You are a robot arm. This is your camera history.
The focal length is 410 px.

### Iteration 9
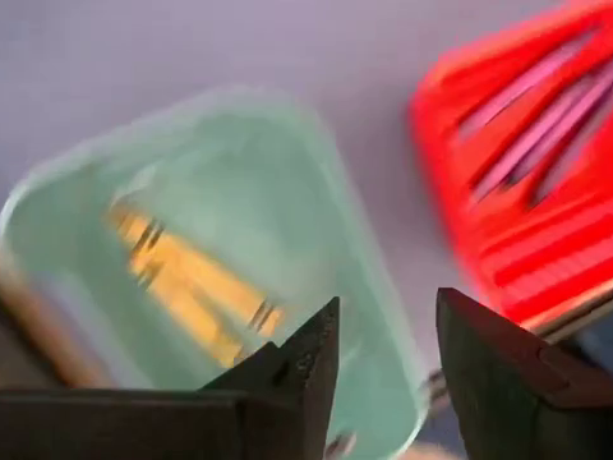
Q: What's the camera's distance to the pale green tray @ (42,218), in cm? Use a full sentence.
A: The pale green tray @ (42,218) is at a depth of 14.1 centimetres.
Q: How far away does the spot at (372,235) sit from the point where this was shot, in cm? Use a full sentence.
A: In camera coordinates, the spot at (372,235) has a depth of 20.8 centimetres.

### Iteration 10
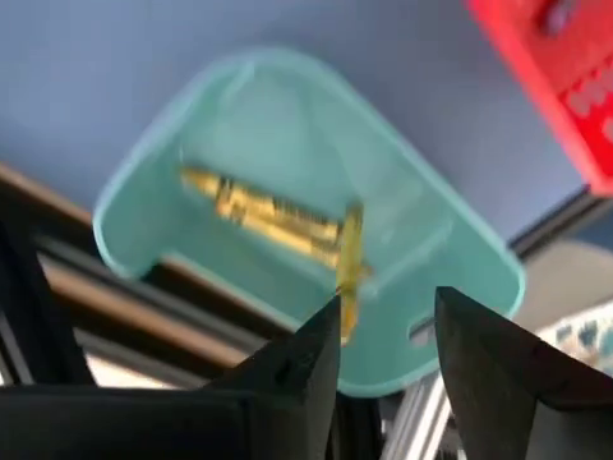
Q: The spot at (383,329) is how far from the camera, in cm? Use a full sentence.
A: The spot at (383,329) lies at roughly 21.6 centimetres from the camera.

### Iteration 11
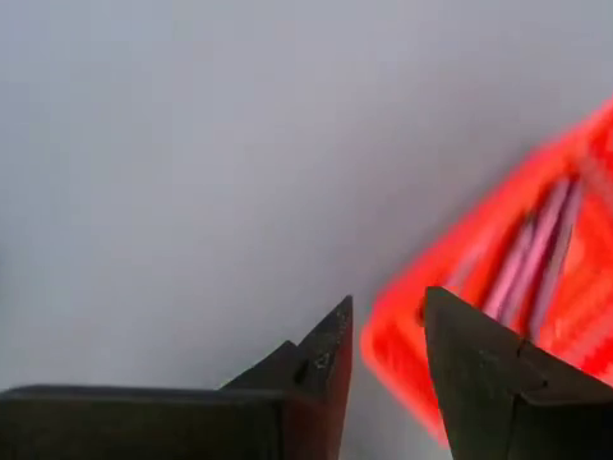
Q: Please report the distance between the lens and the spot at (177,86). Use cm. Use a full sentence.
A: Looking through the camera, the spot at (177,86) is about 19.4 centimetres away.
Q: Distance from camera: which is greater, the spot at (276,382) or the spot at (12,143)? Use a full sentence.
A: Between the spot at (276,382) and the spot at (12,143), the more distant from the lens is the spot at (12,143).
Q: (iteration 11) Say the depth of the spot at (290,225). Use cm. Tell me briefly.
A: The spot at (290,225) is at a depth of 20.4 centimetres.
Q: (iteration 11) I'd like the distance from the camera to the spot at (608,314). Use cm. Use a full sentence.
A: The distance from the camera to the spot at (608,314) is 19.8 centimetres.

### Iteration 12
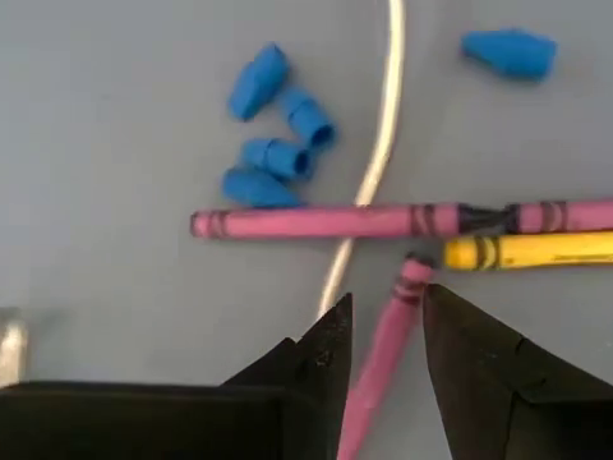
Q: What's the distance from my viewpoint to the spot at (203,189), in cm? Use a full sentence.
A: From the look of it, the spot at (203,189) is 13.8 centimetres from the camera.
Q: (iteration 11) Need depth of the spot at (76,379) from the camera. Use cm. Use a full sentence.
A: In camera coordinates, the spot at (76,379) has a depth of 20.6 centimetres.
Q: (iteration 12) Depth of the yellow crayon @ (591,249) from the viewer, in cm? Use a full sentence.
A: The distance between the lens and the yellow crayon @ (591,249) is 9.6 centimetres.
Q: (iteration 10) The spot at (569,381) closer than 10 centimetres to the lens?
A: yes
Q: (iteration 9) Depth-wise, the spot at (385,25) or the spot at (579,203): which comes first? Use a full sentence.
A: Comparing the spot at (385,25) and the spot at (579,203), the smaller distance from the camera belongs to the spot at (385,25).
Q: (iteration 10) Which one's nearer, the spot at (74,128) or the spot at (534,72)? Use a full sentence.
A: When the spot at (74,128) and the spot at (534,72) are compared by distance to the camera, the closer is the spot at (534,72).
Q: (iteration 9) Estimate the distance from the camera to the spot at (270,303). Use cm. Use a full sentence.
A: Looking through the camera, the spot at (270,303) is about 20.0 centimetres away.
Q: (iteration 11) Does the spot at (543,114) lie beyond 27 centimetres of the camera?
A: no
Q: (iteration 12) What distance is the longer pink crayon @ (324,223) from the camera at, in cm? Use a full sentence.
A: The longer pink crayon @ (324,223) is at a depth of 11.3 centimetres.
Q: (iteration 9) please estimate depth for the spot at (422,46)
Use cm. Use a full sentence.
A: Looking through the camera, the spot at (422,46) is about 18.8 centimetres away.
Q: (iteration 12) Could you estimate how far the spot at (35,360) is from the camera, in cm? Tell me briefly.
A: The camera depth at the spot at (35,360) is 14.9 centimetres.
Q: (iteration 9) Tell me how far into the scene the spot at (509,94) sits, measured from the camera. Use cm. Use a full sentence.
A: The range from the camera to the spot at (509,94) is 18.8 centimetres.
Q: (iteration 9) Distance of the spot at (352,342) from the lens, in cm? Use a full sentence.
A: The range from the camera to the spot at (352,342) is 20.8 centimetres.
